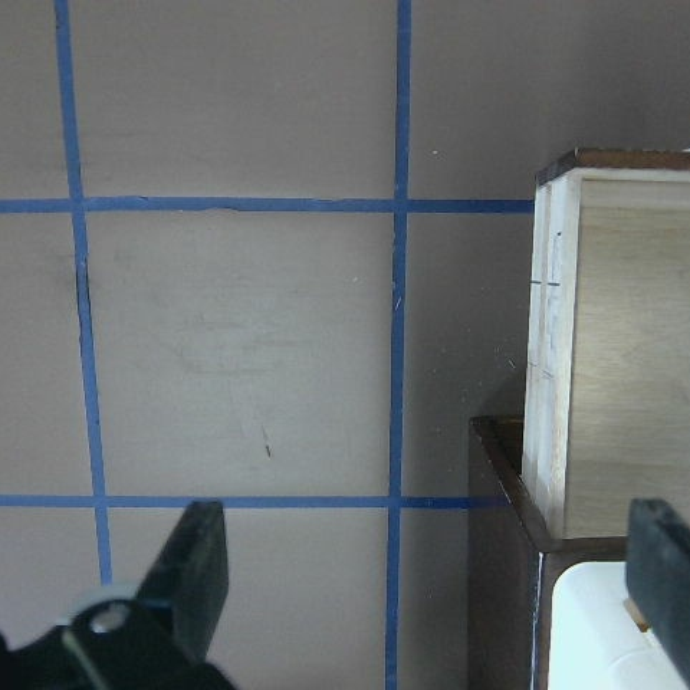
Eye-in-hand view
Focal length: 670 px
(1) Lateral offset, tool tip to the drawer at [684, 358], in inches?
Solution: Approximately 6 in right.
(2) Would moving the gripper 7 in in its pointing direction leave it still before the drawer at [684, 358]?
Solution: yes
